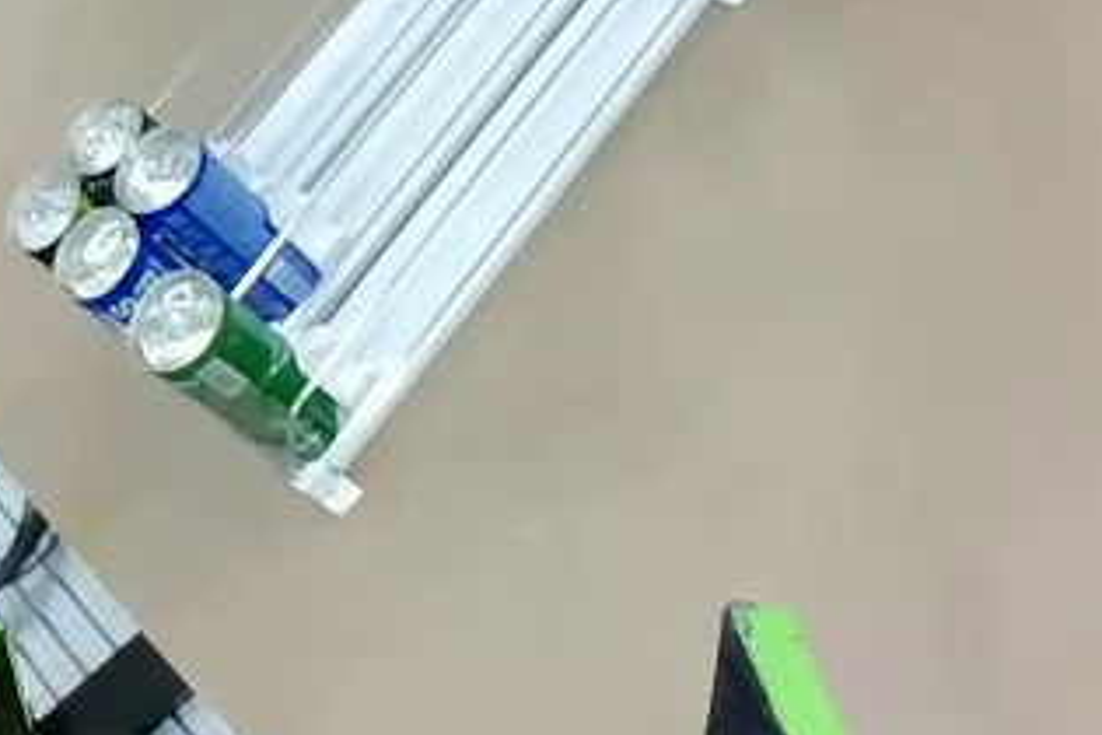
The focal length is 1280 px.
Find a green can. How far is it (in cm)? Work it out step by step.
Pixel: (197, 341)
Opposite edges: (211, 407), (266, 326)
Size in pixels = sqrt((266 - 211)^2 + (407 - 326)^2) = 98 px
Real size: about 4.7 cm
Depth = focal length * real size / size in pixels = 1280 * 4.7 / 98 = 61.4 cm
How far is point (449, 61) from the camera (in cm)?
77.0
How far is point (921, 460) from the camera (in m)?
0.545
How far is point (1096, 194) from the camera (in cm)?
56.1
